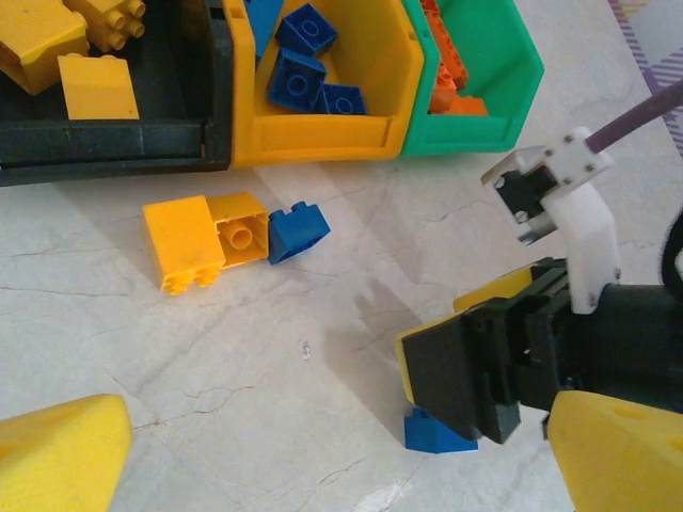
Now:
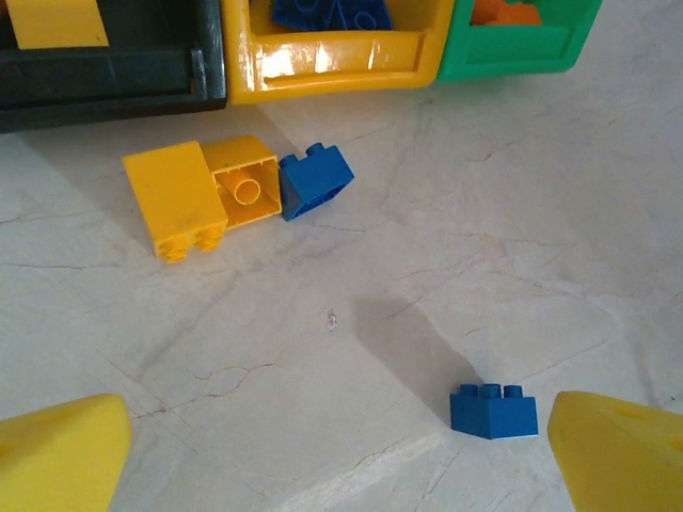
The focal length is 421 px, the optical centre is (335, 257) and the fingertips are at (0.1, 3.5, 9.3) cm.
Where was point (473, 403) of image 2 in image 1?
[423, 423]
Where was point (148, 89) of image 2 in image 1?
[168, 152]
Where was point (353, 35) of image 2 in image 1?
[334, 117]
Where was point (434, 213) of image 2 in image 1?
[397, 264]
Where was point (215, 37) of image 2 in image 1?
[225, 115]
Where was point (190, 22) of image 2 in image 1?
[206, 103]
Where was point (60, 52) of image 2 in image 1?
[100, 123]
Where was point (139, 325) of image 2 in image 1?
[141, 348]
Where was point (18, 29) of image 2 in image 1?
[70, 104]
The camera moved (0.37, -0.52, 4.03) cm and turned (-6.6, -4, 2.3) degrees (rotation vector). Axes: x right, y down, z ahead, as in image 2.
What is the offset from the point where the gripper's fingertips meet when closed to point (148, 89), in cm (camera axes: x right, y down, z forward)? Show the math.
In image 1: (168, 152)
Lens distortion: small
With the camera's turn undone = (168, 152) rotated by (6.6, 4, -2.3) degrees = (191, 109)
Shift in x = 191 − 148 = 43 px
Pixels from centre = 191 − 335 = -144 px
Depth = (focal length × move right − pixels from centre × move ahead) ÷ shift = (421 × 0.37 − (-144) × 4.03) ÷ 43 = (155.77 − (-580.32)) ÷ 43 = 736.09 ÷ 43 = 17.1 cm
Right of the camera = (x − centre x) × depth ÷ focal length = (148 − 335) × 17.1 ÷ 421 = -7.6 cm
Down from the camera = (y − centre y) × depth ÷ focal length = (89 − 257) × 17.1 ÷ 421 = -6.8 cm
Offset = (right, down, depth) − fingertips = (-7.6, -6.8, 17.1) − (0.1, 3.5, 9.3) = (-7.7, -10.3, 7.8) cm
Between the fingers? no
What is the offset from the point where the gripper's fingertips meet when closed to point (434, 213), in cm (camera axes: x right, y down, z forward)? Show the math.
In image 1: (397, 264)
Lens distortion: small
With the camera's turn undone = (397, 264) rotated by (6.6, 4, -2.3) degrees = (427, 212)
Shift in x = 427 − 434 = -7 px, too small to triangulate
Depth by eye ≈ 25.6 cm
Right of the camera = (x − centre x) × depth ÷ focal length = (434 − 335) × 25.6 ÷ 421 = 6.0 cm
Down from the camera = (y − centre y) × depth ÷ focal length = (213 − 257) × 25.6 ÷ 421 = -2.7 cm
Offset = (right, down, depth) − fingertips = (6.0, -2.7, 25.6) − (0.1, 3.5, 9.3) = (5.9, -6.2, 16.3) cm
Between the fingers? no
